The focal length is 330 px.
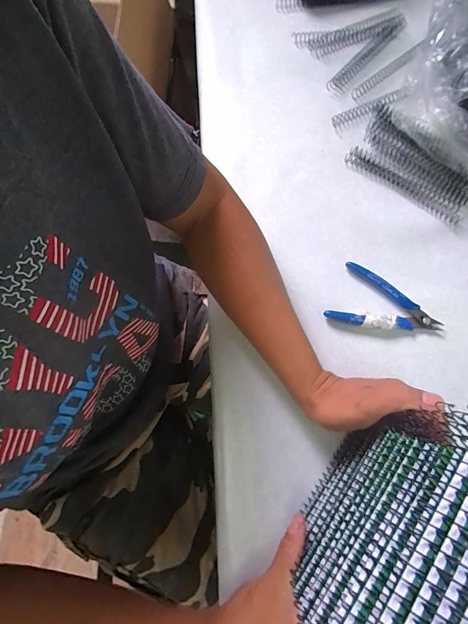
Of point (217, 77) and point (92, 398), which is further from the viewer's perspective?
point (217, 77)

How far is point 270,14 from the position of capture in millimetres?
454

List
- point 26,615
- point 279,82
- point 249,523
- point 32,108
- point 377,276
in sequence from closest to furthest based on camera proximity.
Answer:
point 32,108 → point 26,615 → point 249,523 → point 377,276 → point 279,82

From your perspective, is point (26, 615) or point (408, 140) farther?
point (408, 140)

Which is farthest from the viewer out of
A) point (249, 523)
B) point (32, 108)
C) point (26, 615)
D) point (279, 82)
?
point (279, 82)

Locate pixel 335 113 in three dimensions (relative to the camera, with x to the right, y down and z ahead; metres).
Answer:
(0.134, -0.261, 0.408)

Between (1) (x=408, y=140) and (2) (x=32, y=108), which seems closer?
(2) (x=32, y=108)

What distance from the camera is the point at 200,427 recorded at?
555 millimetres

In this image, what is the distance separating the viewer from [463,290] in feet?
1.182

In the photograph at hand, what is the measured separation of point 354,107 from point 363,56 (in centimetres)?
9.6

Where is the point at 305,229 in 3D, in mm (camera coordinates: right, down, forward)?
(87, -99, 382)

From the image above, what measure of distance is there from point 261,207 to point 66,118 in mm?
246

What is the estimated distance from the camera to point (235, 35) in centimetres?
46.0

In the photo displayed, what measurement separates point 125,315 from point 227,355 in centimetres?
11.9

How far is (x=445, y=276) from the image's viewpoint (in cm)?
36.3

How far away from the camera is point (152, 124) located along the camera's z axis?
0.750 feet

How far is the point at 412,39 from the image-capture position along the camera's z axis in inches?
16.72

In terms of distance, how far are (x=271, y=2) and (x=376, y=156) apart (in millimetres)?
295

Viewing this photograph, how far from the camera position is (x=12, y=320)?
204mm

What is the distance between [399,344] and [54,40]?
14.46 inches

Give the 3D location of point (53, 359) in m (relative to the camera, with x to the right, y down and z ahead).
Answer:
(-0.121, 0.032, 0.235)

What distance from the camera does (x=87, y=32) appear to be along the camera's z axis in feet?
0.580

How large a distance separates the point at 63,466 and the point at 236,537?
197 mm
